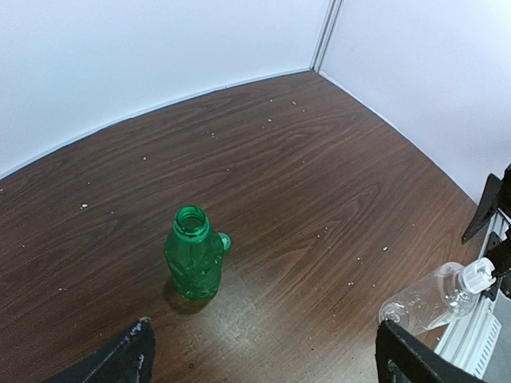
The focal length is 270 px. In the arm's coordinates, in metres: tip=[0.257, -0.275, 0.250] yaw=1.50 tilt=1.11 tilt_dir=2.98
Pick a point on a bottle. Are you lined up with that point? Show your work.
Bottle: at (442, 297)
Spot straight below the gripper: (229, 368)
Error right in the picture ≈ 0.215 m
Error up in the picture ≈ 0.049 m
Picture right, in the arm's axes = (cos(yaw), sin(yaw)) = (cos(1.50), sin(1.50)) = (0.071, 0.997)
Picture up, in the arm's axes = (-sin(yaw), cos(yaw)) = (-0.997, 0.071)
Move = error right × picture right + error up × picture up = 0.215 × (0.071, 0.997) + 0.049 × (-0.997, 0.071) = (-0.034, 0.218) m
Goal = tip + move = (0.257, -0.275) + (-0.034, 0.218) = (0.223, -0.057) m
Distance to move = √((-0.034)² + 0.218²) = 0.221 m
Lined up (within 0.02 m)? 0.221 ≥ 0.02, so no
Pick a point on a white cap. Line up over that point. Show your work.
White cap: at (476, 275)
Spot straight below the gripper: (229, 368)
Error right in the picture ≈ 0.233 m
Error up in the picture ≈ 0.056 m
Picture right, in the arm's axes = (cos(yaw), sin(yaw)) = (cos(1.50), sin(1.50)) = (0.071, 0.997)
Picture up, in the arm's axes = (-sin(yaw), cos(yaw)) = (-0.997, 0.071)
Move = error right × picture right + error up × picture up = 0.233 × (0.071, 0.997) + 0.056 × (-0.997, 0.071) = (-0.039, 0.236) m
Goal = tip + move = (0.257, -0.275) + (-0.039, 0.236) = (0.218, -0.039) m
Distance to move = √((-0.039)² + 0.236²) = 0.239 m
Lined up before moving (within 0.02 m)? 0.239 ≥ 0.02, so no
